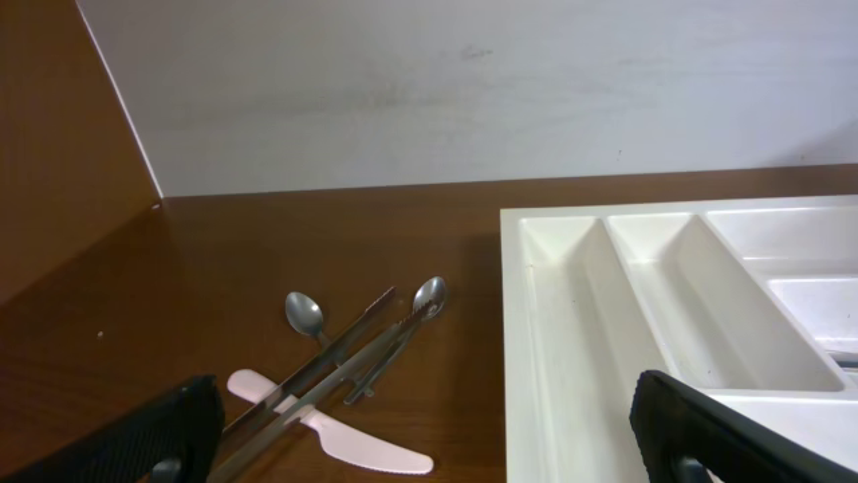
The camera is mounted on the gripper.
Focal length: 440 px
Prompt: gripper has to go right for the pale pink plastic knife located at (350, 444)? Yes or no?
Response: No

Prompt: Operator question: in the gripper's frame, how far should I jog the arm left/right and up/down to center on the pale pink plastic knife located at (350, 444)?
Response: Go 5.0 cm to the left and 16.2 cm down.

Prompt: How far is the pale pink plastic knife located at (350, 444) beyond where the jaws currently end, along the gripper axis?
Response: 11.8 cm in the pointing direction.

